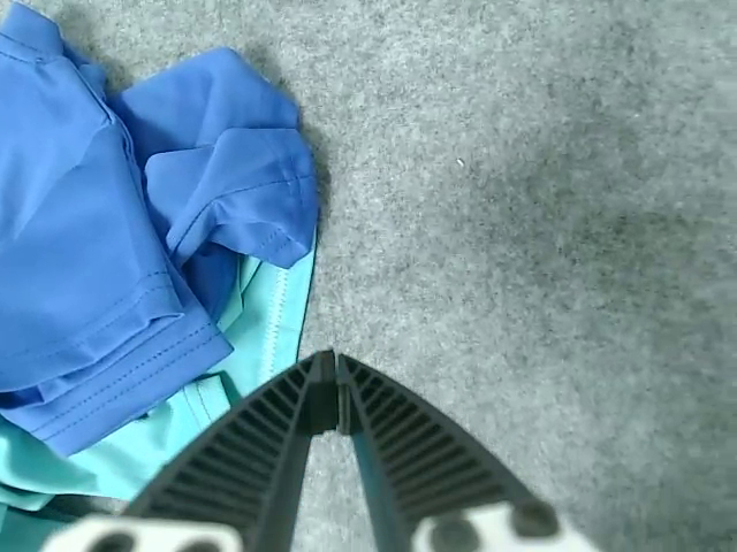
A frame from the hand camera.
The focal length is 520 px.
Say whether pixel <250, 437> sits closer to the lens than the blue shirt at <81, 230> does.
yes
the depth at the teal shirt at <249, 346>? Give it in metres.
0.169m
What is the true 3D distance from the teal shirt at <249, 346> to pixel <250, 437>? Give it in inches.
2.8in
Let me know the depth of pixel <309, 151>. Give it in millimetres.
165mm
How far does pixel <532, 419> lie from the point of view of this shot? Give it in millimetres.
174mm
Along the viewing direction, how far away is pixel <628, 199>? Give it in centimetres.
16.6cm
